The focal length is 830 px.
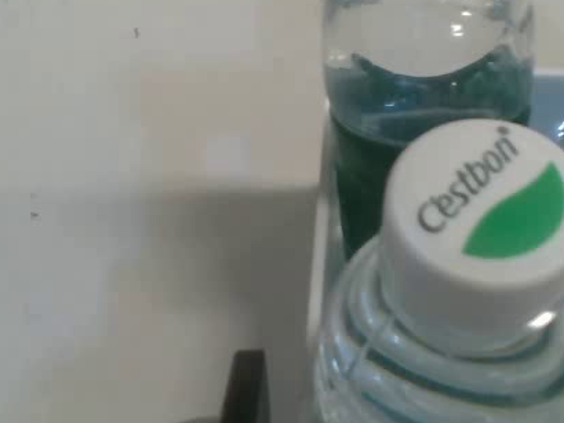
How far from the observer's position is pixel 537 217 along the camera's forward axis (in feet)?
0.41

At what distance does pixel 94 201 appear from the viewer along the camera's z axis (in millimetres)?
359

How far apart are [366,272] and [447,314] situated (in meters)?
0.03

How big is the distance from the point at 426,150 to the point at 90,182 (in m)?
0.25

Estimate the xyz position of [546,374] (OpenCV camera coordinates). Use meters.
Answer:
(0.049, 0.030, 0.154)

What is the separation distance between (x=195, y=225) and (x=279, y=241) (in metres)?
0.04

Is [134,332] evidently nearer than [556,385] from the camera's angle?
No

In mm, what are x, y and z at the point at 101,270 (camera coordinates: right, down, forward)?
(-74, 24, 341)

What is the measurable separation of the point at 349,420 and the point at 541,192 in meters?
0.07

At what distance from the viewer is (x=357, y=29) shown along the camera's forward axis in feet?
0.74

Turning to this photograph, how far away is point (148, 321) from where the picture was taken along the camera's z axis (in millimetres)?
328

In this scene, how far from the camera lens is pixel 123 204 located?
35.8 cm

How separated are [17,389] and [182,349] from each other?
6.3cm

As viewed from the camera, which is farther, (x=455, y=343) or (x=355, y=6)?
(x=355, y=6)

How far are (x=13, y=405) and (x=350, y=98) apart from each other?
17.7cm

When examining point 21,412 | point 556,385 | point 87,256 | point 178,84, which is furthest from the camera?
point 178,84

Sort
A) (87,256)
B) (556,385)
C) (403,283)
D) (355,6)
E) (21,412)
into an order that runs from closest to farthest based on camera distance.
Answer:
(403,283) → (556,385) → (355,6) → (21,412) → (87,256)

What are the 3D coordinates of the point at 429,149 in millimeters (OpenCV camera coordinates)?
(24, -10, 135)

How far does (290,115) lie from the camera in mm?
379

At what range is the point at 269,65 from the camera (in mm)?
395

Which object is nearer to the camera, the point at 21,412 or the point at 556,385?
the point at 556,385

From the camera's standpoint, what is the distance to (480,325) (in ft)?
0.44

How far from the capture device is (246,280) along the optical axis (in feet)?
1.10
